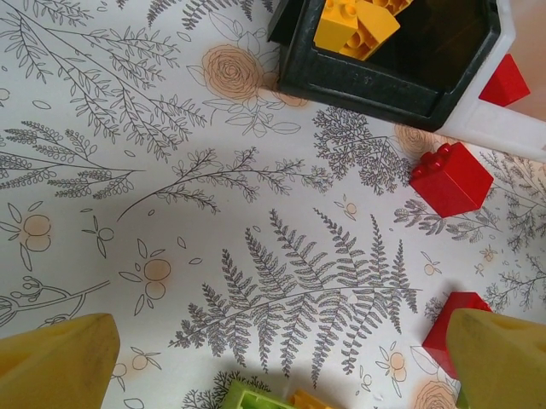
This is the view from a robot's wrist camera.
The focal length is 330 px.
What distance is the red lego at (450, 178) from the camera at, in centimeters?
21.9 centimeters

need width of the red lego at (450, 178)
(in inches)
2.1 inches

